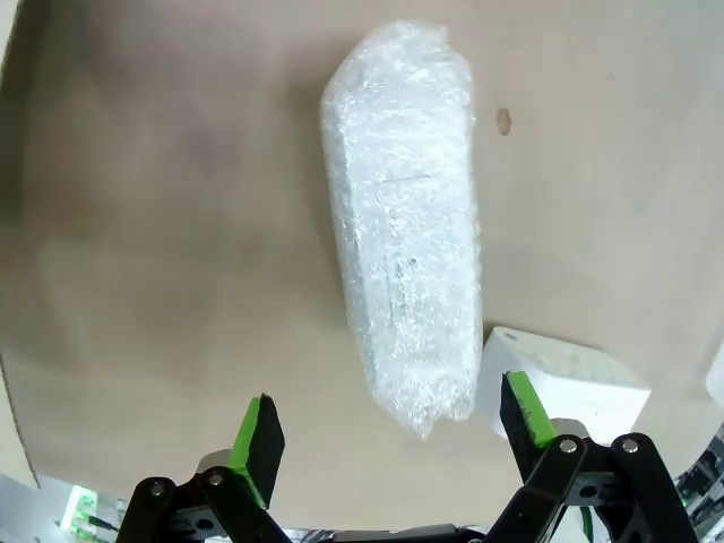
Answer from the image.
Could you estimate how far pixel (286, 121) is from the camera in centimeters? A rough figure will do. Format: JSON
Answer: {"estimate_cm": 20}
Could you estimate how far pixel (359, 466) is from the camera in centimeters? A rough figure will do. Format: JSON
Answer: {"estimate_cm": 30}
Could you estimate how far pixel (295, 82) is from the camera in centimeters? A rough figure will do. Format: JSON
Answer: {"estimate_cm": 20}
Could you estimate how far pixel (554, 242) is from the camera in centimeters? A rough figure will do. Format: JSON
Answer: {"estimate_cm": 26}
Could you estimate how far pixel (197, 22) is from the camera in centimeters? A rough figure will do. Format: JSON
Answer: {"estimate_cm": 17}
